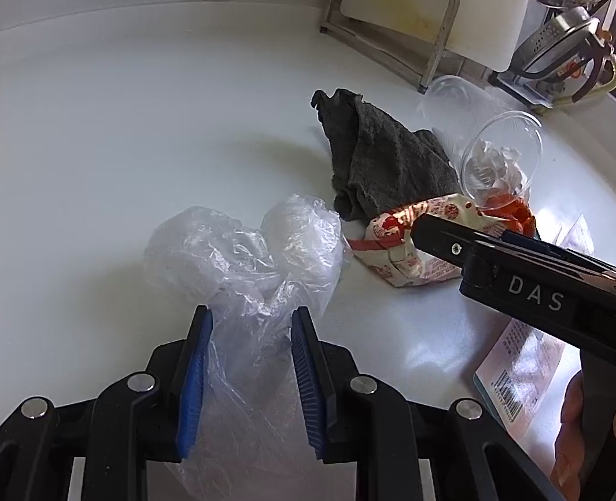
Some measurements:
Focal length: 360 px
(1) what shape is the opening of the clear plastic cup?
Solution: Round
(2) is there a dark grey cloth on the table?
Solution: Yes, a crumpled dark grey cloth is lying on the table.
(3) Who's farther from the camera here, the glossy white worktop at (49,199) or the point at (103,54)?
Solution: The point at (103,54).
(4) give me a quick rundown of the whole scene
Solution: A black gripper is over a white surface, with a crumpled clear plastic bag between its jaws. Beyond it are a dark grey cloth, a red and cream wrapper and a clear plastic cup on its side. A metal rack and some metal kitchenware sit at the back, and part of a hand shows at the right edge.
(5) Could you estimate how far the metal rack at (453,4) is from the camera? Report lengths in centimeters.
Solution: Somewhere near 31.4 cm.
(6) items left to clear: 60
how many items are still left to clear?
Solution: There are 60 items left to clear.
